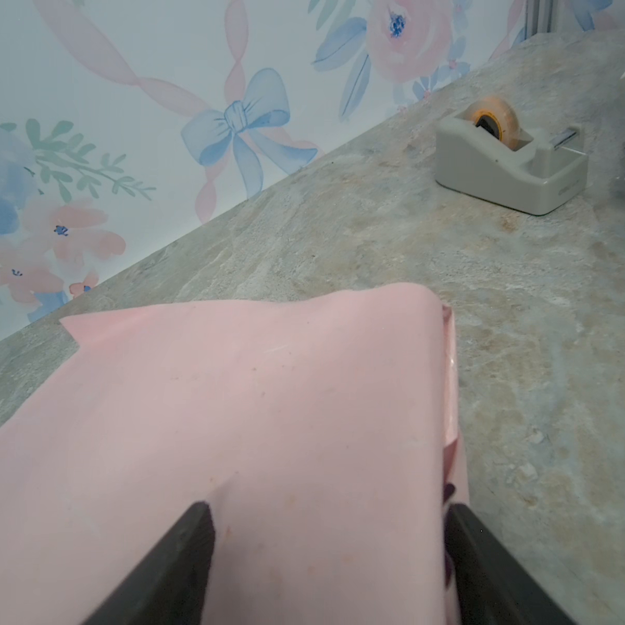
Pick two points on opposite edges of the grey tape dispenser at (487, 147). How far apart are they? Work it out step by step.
Physical size ≈ 12.4 cm
Edge pixels: (435, 130), (586, 179)
Apparent size = √((586 − 435)² + (179 − 130)²) = 159 px
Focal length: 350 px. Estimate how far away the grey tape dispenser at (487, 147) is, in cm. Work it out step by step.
Depth = focal length × physical size ÷ apparent size = 350 × 12.4 ÷ 159 = 27.3 cm
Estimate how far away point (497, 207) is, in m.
0.29
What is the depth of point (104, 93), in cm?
37.2
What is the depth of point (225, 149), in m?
0.45
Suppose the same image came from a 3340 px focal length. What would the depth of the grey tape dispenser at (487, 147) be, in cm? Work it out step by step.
Depth = focal length × physical size ÷ apparent size = 3340 × 12.4 ÷ 159 = 260.5 cm
